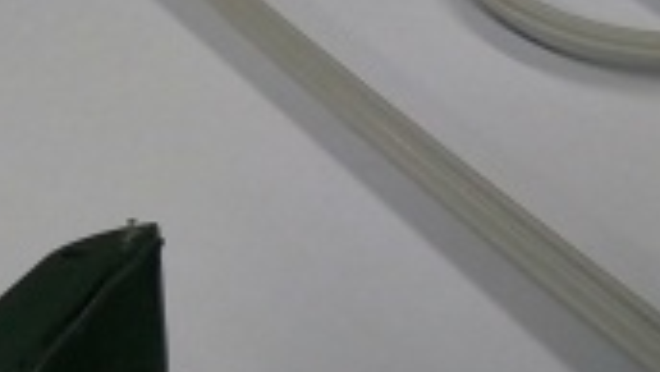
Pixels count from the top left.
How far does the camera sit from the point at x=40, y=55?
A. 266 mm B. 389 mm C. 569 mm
A.
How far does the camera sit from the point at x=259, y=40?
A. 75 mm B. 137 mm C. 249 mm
C.
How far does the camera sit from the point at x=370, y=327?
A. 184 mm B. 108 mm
A.
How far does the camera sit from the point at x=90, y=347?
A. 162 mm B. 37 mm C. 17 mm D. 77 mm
D.
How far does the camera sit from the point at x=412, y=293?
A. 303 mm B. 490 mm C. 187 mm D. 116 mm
C.
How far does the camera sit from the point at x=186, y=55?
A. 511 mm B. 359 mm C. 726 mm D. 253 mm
D.
